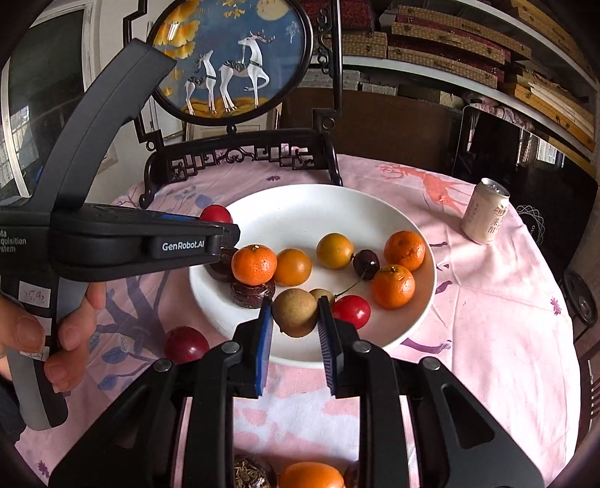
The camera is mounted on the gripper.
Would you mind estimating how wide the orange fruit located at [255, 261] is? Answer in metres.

Edge to edge, the orange fruit located at [255, 261] spans 0.039m.

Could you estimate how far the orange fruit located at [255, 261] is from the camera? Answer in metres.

The depth of the orange fruit located at [255, 261] is 0.185m.

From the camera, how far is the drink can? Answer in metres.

The estimated depth of the drink can from the camera is 0.240m.

